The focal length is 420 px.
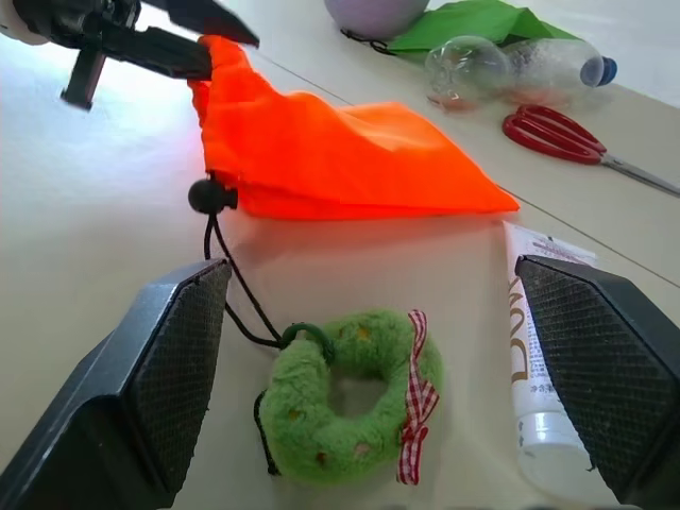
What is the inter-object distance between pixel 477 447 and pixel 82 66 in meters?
0.260

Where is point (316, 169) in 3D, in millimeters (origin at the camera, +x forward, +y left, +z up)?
(221, 10, 44)

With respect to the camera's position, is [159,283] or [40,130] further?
[40,130]

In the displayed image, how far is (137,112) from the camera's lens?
29.6 cm

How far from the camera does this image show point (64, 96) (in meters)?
0.227

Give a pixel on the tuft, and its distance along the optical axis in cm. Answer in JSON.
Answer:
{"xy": [345, 398], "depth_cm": 16.2}

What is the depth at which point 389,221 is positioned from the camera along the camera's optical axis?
0.248 meters

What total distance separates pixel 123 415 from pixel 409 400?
0.339 ft

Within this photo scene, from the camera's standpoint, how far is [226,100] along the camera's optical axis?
204mm

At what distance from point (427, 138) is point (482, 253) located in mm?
85

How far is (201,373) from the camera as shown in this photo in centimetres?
7.9

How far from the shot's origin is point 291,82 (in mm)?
384

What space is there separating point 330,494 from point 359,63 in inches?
16.49

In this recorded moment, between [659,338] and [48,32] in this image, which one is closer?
[659,338]

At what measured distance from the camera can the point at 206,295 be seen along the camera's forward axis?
0.277ft

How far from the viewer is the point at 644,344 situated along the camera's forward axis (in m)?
0.061

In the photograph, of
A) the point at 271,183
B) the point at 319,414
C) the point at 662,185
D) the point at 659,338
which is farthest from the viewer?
the point at 662,185

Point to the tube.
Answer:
[537,372]

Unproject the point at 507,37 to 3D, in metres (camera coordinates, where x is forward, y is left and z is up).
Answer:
(0.414, -0.171, 0.215)
